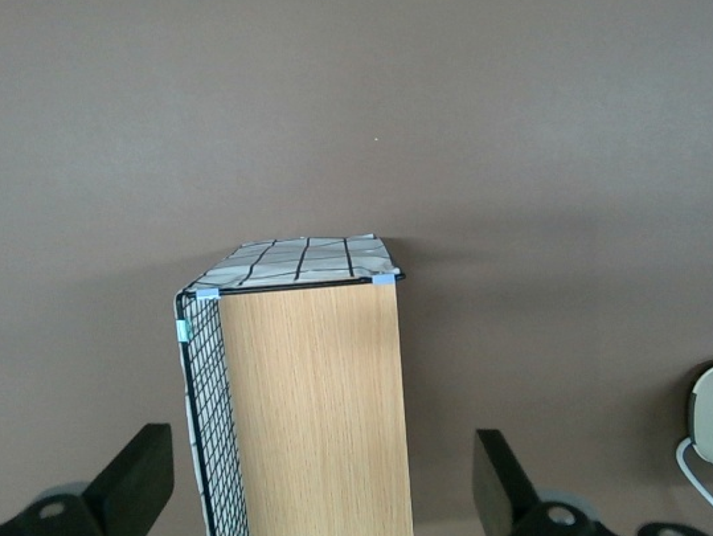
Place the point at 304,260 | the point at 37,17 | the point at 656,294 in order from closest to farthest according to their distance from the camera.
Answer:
the point at 304,260 < the point at 37,17 < the point at 656,294

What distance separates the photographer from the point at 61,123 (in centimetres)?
53.1

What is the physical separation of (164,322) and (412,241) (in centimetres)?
28.8

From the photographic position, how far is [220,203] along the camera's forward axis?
0.548m

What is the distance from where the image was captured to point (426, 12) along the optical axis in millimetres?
524

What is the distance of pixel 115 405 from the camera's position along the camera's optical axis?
0.578m

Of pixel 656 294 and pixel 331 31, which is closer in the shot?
pixel 331 31

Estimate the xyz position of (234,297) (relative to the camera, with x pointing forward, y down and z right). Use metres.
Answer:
(0.384, 0.022, -0.091)

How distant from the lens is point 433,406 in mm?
593

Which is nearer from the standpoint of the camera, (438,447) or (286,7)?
(286,7)

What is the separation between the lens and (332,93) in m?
0.535

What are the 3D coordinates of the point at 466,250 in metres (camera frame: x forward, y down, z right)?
(0.565, -0.019, 0.121)

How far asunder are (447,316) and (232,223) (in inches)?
10.20

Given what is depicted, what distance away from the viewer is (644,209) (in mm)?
564

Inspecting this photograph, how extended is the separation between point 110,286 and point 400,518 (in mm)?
382

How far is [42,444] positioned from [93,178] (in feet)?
1.013

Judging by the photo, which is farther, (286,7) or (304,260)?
(286,7)

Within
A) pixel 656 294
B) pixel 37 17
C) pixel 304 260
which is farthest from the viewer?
pixel 656 294

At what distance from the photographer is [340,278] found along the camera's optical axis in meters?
0.376

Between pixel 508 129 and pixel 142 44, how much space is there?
391mm

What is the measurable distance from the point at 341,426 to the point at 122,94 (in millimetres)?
402

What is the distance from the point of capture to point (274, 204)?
0.552 m

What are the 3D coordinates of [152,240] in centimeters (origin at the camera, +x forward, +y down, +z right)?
(55.2, -3.0, -22.0)
